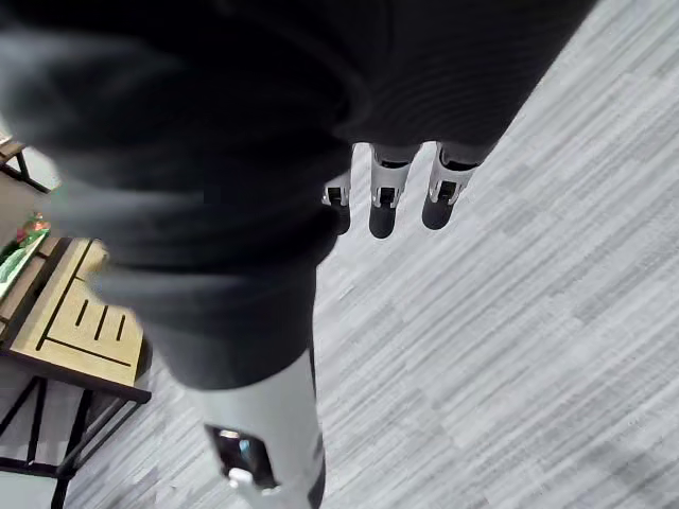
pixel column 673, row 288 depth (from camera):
45 cm
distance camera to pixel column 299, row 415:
9 cm
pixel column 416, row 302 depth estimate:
72 cm
